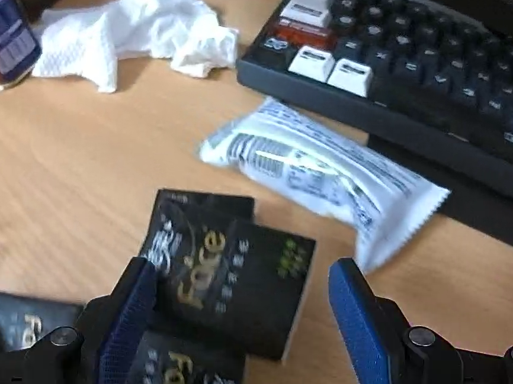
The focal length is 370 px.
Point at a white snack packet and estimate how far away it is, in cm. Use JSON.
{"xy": [283, 150], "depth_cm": 16.1}
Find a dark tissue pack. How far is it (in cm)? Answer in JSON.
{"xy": [234, 276], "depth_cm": 12.4}
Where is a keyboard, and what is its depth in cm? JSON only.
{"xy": [378, 60], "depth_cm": 19.2}
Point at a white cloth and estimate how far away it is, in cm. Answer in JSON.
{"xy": [158, 22], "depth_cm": 24.2}
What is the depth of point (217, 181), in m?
0.188
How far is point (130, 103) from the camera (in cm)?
21.9
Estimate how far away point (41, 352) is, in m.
0.065
